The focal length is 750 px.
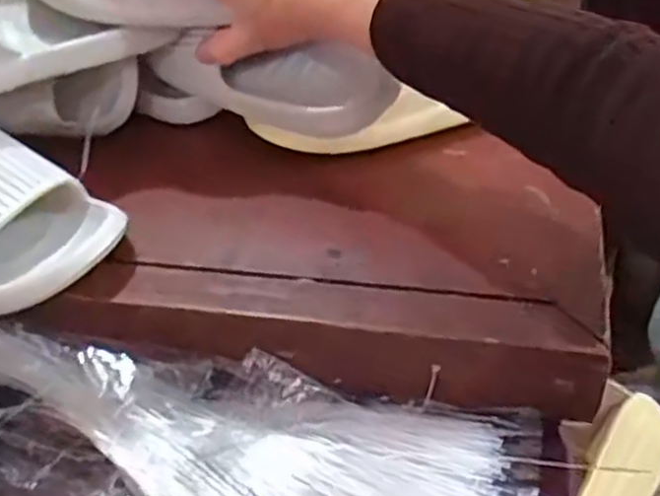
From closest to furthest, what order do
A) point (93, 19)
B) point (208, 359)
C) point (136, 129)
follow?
point (208, 359) < point (93, 19) < point (136, 129)

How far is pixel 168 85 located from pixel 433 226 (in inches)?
9.97

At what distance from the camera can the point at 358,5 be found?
0.48m

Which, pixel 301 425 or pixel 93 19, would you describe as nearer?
pixel 301 425

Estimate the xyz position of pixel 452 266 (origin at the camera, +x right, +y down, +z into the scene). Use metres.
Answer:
(0.077, 0.011, 0.468)

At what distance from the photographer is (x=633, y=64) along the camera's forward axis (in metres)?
0.33

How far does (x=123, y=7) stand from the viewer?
53.2cm

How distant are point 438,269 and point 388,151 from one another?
13.2 centimetres

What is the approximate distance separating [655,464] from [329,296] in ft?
3.08

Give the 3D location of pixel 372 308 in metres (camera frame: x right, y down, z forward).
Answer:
(0.026, 0.035, 0.449)

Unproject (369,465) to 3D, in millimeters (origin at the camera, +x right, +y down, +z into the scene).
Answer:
(23, 123, 438)

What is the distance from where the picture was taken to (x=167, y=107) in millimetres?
614

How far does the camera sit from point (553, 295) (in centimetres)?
44.5

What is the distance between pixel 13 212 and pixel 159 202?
0.10m

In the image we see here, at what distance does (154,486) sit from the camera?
0.44 metres

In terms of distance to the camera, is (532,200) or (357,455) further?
(532,200)

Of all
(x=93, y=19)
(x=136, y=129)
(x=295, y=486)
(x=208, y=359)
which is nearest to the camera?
(x=295, y=486)

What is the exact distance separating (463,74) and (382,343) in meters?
0.16

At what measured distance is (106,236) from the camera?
1.616 feet

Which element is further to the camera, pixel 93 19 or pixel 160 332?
pixel 93 19

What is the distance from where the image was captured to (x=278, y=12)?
505 mm

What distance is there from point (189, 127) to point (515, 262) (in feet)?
0.96

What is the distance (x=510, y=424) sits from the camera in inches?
17.67
